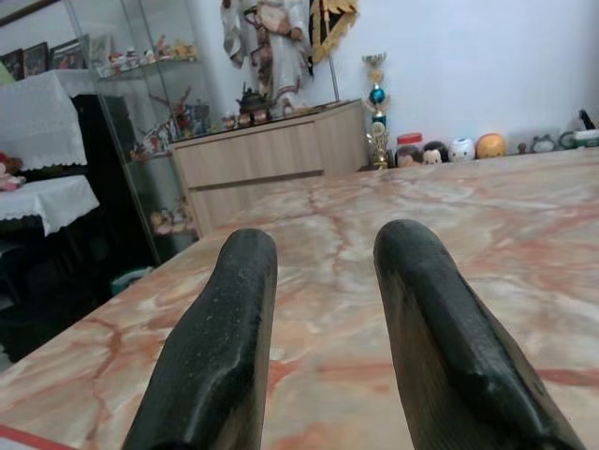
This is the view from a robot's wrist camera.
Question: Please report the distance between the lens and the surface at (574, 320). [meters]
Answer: 0.32 m

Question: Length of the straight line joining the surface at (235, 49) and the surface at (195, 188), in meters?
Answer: 0.59 m

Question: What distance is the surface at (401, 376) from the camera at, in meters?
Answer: 0.09 m

